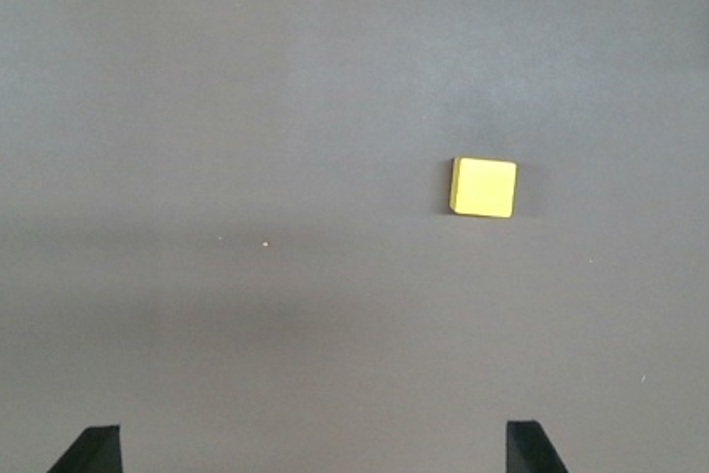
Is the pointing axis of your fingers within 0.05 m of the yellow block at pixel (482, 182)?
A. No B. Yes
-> A
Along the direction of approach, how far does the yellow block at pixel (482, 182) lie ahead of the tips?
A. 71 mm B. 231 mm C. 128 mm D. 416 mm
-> D
